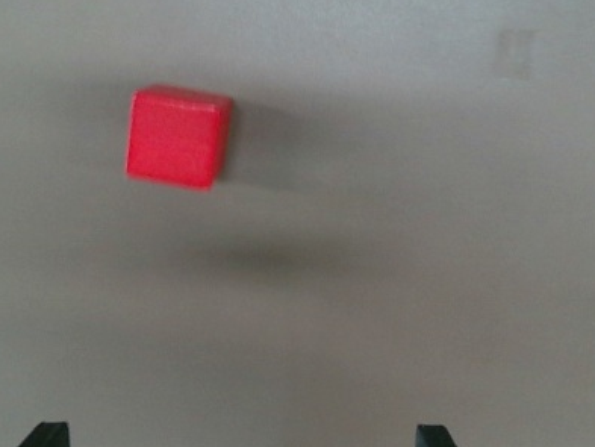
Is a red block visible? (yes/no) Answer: Yes.
